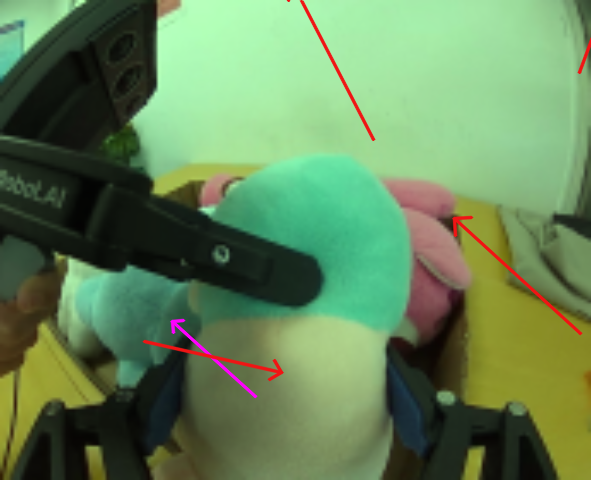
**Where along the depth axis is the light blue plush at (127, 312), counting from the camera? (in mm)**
168

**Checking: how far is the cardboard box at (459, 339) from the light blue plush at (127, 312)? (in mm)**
249

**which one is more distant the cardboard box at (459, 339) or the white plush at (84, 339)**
white plush

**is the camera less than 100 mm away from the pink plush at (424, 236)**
No

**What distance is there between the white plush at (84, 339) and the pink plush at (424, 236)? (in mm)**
338

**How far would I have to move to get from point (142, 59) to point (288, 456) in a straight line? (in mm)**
178

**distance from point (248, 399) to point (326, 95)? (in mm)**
781

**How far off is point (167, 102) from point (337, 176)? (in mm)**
1133

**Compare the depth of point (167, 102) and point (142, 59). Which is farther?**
point (167, 102)

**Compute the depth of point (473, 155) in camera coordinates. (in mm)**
587

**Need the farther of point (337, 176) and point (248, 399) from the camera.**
point (337, 176)

